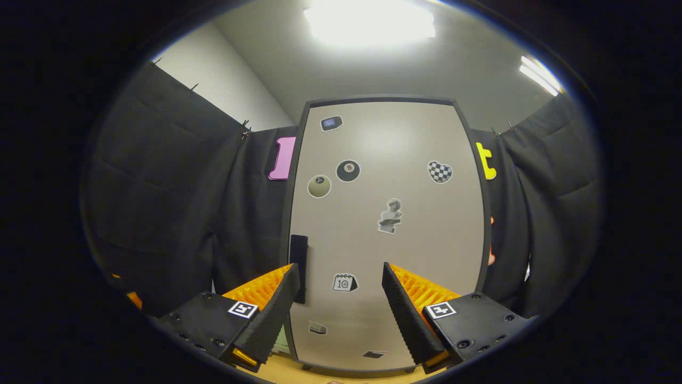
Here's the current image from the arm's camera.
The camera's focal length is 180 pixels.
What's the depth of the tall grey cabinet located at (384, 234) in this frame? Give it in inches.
10.4 in

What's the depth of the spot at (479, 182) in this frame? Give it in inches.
9.6 in

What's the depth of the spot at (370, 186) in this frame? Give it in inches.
11.4 in

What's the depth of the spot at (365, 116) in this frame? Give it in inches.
13.1 in

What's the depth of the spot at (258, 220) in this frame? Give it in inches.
31.4 in

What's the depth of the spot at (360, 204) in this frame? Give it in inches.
11.2 in

